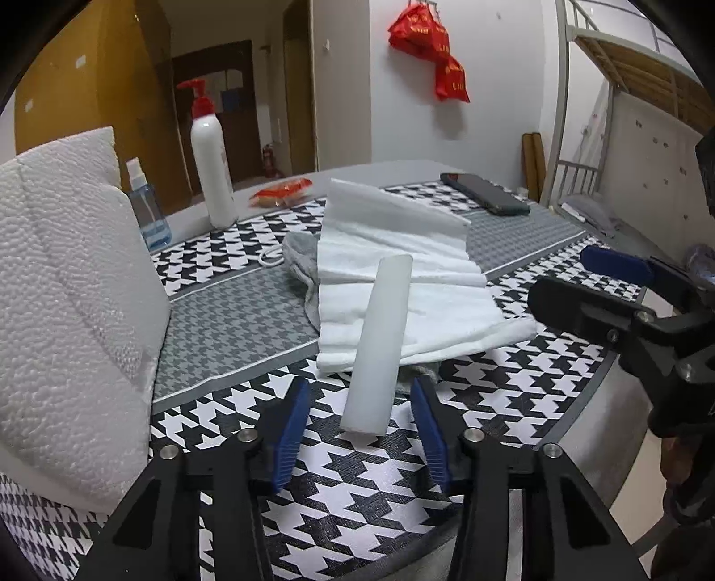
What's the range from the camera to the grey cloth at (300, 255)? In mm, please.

Looks like 196 millimeters.

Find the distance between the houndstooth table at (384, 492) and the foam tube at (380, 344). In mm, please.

My estimate is 72 millimeters.

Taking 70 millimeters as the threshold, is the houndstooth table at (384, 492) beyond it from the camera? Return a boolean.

true

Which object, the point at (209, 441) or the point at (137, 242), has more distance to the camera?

It would be the point at (137, 242).

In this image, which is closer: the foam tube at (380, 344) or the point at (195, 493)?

The point at (195, 493) sits closer.

